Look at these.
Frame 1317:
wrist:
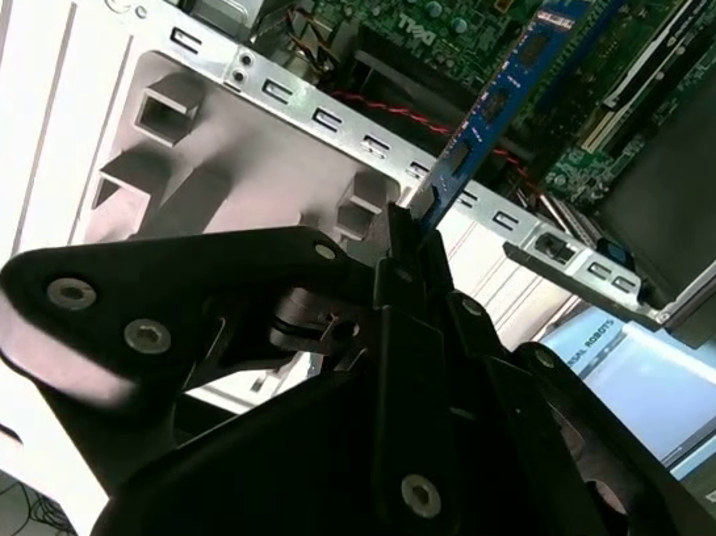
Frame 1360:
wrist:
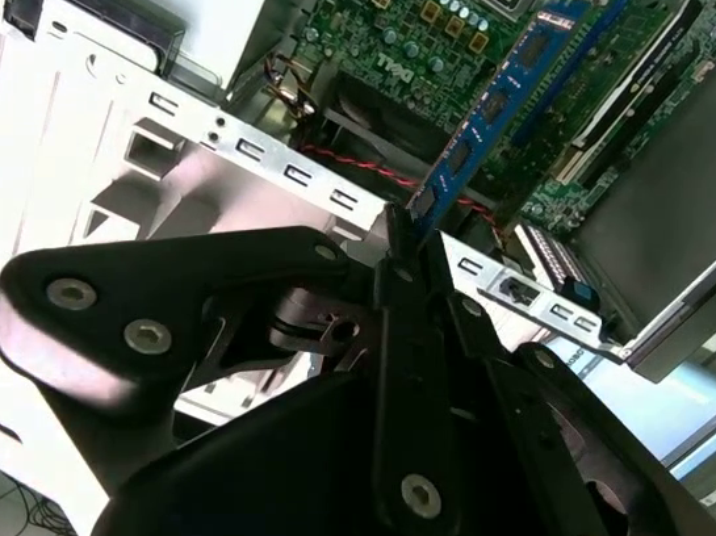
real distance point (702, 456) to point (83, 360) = 61 cm
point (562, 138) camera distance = 30 cm
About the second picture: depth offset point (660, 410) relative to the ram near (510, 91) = 33 cm
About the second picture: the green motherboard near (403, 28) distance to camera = 33 cm
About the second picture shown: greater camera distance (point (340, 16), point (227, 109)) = point (340, 16)
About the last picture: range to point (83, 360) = 7 cm
